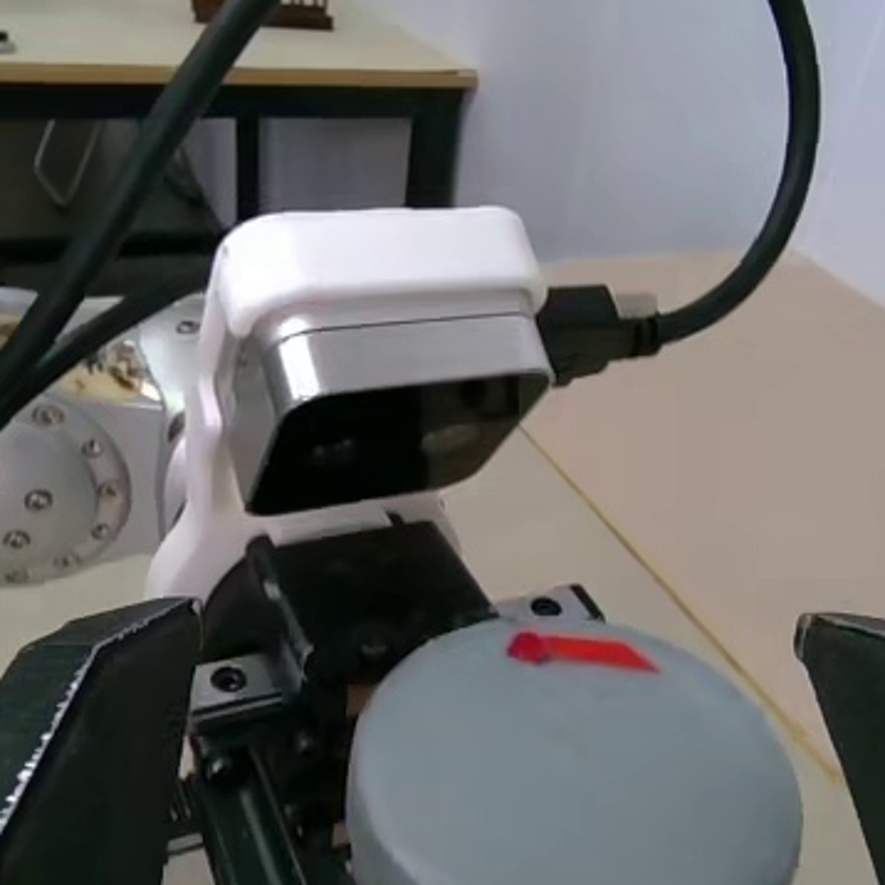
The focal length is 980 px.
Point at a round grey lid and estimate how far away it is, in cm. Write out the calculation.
Pixel: (574, 829)
Endpoints: (350, 800), (798, 837)
Size in the image = sqrt((798 - 350)^2 + (837 - 800)^2) = 450 px
Physical size: about 4.6 cm
Distance from the camera = focal length * physical size / size in the image = 980 * 4.6 / 450 = 10.0 cm
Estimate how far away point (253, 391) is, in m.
0.135
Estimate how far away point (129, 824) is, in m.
0.078
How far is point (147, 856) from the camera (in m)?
0.082
